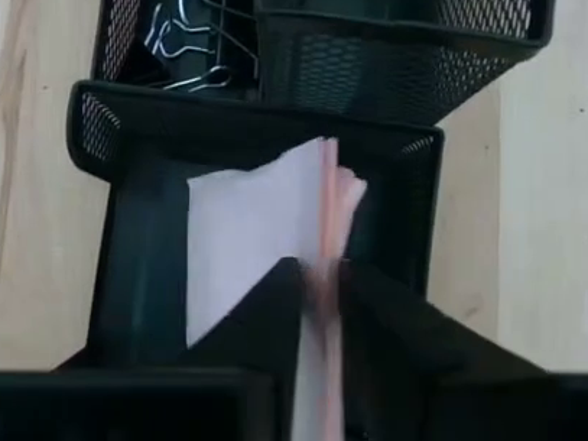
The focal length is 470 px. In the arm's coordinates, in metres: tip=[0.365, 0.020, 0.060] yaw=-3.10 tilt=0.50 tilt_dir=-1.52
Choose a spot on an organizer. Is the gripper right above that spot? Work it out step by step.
Organizer: at (152, 138)
Going straight down, the gripper lands at: (317, 276)
Error right in the image: about -0.052 m
Error up in the image: about 0.045 m
Image right, in the arm's axes = (cos(yaw), sin(yaw)) = (cos(-3.10), sin(-3.10)) = (-0.999, -0.042)
Image up, in the arm's axes = (-sin(yaw), cos(yaw)) = (0.042, -0.999)
Move = error right * image right + error up * image up = -0.052 * (-0.999, -0.042) + 0.045 * (0.042, -0.999) = (0.054, -0.043) m
Goal = tip + move = (0.365, 0.020) + (0.054, -0.043) = (0.419, -0.023) m
Length of the move = sqrt(0.054^2 + (-0.043)^2) = 0.069 m
Lined up (within 0.02 m)? 0.069 >= 0.02, so no
